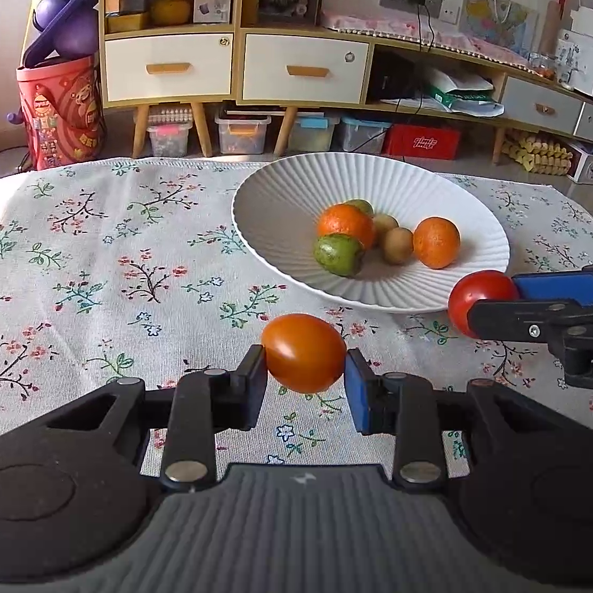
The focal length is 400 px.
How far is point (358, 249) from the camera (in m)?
0.252
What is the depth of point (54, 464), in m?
0.054
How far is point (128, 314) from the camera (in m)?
0.228
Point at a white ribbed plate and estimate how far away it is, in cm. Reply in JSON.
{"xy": [274, 210], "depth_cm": 30.1}
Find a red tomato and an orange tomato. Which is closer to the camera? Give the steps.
Red tomato: at (477, 293), depth: about 17.0 cm
Orange tomato: at (303, 352), depth: about 14.4 cm
Depths: 14.4 < 17.0
Closer: orange tomato
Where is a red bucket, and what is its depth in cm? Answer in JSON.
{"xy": [61, 114], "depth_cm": 92.3}
